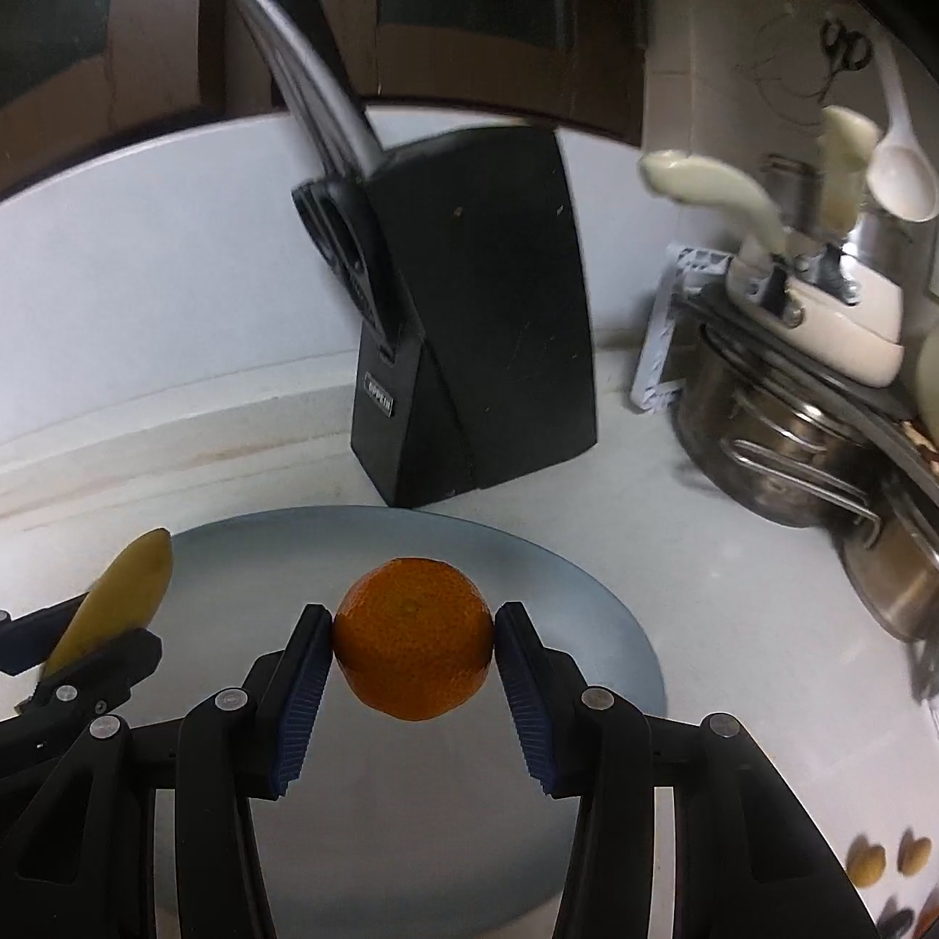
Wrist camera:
### How wide is the orange seen at 412,627 where the fingers would close on it?
About 43 mm

### Along the viewing direction, how far away is the plate seen at 407,829?
About 145 mm

